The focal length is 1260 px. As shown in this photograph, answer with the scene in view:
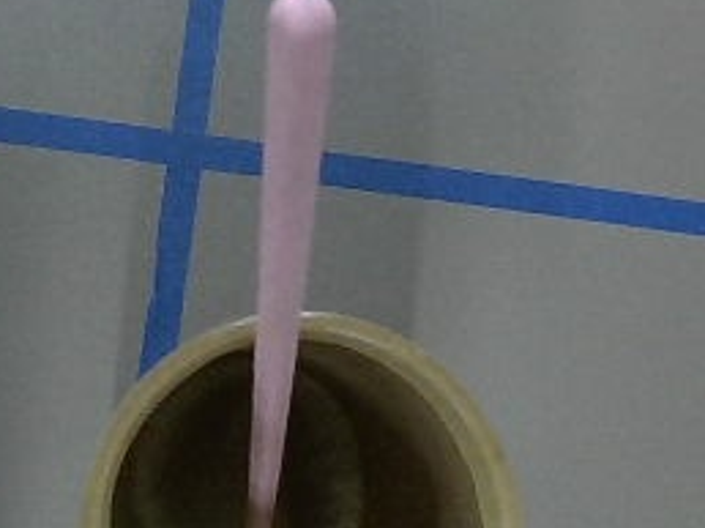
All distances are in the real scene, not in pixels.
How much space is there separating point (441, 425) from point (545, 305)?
0.431 ft

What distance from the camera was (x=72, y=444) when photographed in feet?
1.151

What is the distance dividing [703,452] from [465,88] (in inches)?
4.95

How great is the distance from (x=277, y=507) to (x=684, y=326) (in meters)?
0.131

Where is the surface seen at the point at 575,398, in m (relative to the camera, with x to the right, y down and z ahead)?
(0.064, 0.039, 0.375)

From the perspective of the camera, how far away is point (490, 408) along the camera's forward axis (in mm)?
371

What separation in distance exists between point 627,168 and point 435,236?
0.061 meters

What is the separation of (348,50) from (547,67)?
60 millimetres

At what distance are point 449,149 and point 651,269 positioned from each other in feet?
0.226

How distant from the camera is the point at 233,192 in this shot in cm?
36.4

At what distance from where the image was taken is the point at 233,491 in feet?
1.137

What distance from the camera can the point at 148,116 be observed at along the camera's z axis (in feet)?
1.188

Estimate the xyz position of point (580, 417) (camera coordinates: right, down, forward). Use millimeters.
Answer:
(65, 44, 374)

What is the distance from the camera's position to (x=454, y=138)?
1.233 ft

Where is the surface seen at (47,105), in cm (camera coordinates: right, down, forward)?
(-8.8, -4.6, 35.8)

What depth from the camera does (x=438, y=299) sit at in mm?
371

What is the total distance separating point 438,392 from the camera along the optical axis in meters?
0.245

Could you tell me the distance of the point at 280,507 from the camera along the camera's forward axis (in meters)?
0.350
